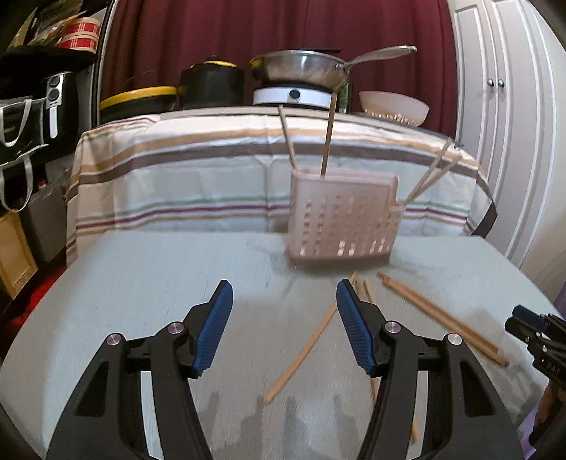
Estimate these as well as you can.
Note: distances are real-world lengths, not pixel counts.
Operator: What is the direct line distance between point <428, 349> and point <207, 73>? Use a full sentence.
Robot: A straight line from point <428, 349> to point <207, 73> would be 0.717 meters long.
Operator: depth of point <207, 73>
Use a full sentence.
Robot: The depth of point <207, 73> is 0.498 meters.
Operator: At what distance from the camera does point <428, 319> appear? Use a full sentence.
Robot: Point <428, 319> sits 0.237 meters from the camera.
